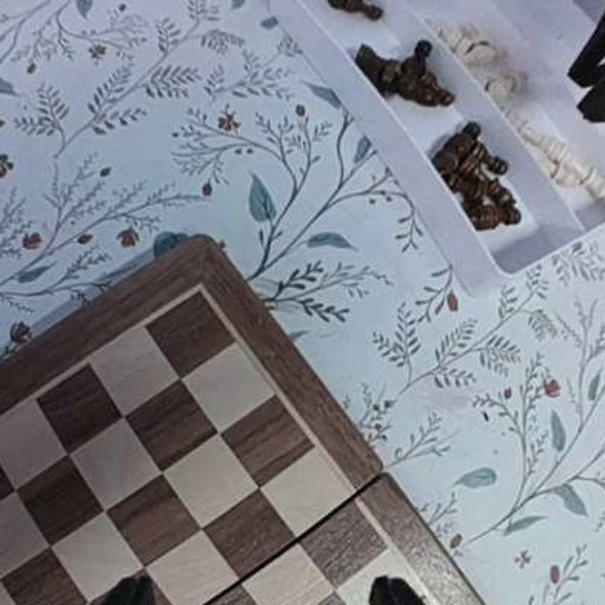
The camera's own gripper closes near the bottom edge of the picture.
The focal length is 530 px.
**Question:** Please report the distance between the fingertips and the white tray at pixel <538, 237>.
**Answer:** 29 cm

